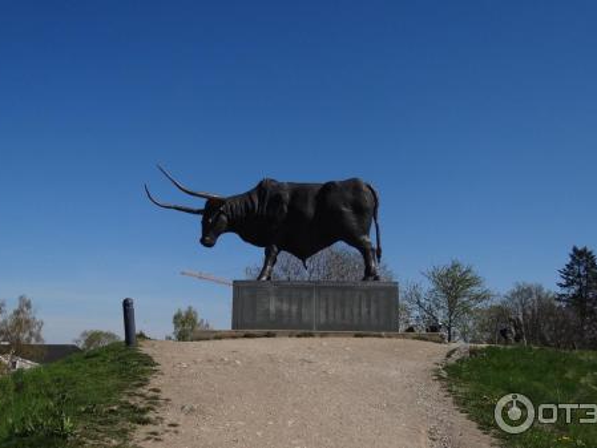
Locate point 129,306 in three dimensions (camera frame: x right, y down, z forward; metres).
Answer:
(-3.64, 1.78, 13.58)

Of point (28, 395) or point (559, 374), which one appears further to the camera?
point (559, 374)

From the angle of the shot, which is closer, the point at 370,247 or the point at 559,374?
the point at 559,374

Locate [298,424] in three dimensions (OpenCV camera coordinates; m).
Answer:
(0.00, 2.81, 8.85)

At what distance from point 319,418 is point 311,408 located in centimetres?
43

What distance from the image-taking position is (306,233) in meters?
18.9

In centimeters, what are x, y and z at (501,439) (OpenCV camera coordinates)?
(299, 316, 930)

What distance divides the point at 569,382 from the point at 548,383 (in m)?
0.51

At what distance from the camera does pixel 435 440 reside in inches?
353

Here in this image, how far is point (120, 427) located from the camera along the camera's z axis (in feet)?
26.8

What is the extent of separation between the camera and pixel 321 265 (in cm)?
4048

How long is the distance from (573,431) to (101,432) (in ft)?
23.5

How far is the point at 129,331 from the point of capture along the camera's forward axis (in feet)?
44.7

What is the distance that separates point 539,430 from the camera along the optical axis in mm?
9863

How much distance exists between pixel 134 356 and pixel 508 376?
755 cm

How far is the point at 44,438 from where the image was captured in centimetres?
742

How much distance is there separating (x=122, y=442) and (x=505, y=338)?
16.8 meters

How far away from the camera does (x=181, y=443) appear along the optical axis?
781 cm

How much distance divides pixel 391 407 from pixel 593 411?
390 centimetres

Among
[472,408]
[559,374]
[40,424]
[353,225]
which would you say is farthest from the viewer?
[353,225]

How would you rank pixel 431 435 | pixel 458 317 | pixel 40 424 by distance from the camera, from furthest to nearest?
pixel 458 317 → pixel 431 435 → pixel 40 424

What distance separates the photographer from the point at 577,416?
35.8 feet

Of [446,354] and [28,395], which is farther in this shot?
[446,354]
